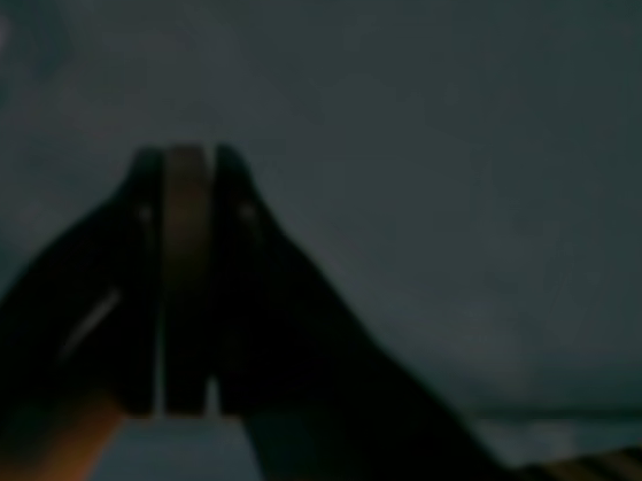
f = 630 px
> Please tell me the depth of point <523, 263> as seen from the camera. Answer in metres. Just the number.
0.203
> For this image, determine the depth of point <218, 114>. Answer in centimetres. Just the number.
16.9
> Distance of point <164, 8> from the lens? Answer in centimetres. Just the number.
16.1
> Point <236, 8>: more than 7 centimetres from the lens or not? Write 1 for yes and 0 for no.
1
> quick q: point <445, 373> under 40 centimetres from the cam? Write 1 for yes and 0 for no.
1
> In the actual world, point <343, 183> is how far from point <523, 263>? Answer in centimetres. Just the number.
6.1
